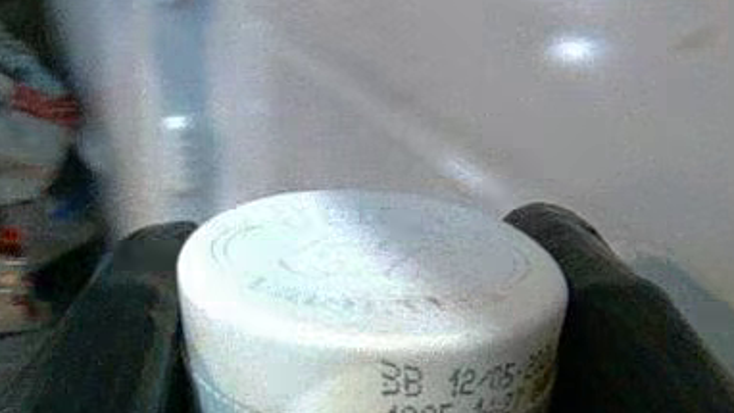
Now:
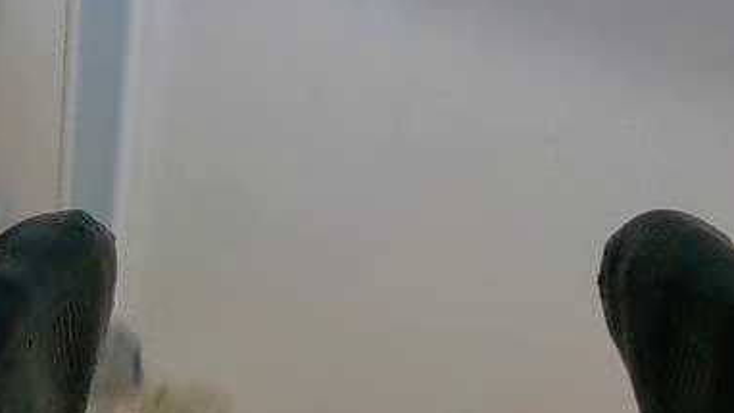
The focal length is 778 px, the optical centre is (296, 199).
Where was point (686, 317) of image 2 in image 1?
on the gripper
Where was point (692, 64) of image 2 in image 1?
out of view
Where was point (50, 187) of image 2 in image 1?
hidden
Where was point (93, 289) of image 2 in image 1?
on the gripper
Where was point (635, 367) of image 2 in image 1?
on the gripper
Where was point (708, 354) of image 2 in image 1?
on the gripper
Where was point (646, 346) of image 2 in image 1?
on the gripper
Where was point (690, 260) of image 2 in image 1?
on the gripper
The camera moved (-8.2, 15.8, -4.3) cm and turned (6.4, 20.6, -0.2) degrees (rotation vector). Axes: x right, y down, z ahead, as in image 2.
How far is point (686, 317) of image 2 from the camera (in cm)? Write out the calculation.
Match in image 1: it moves with the camera, so can't triangulate
Depth by eye ≈ 8.1 cm
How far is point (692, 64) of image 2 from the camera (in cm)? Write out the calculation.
Match in image 1: out of view, so can't triangulate
Depth by eye ≈ 18.7 cm
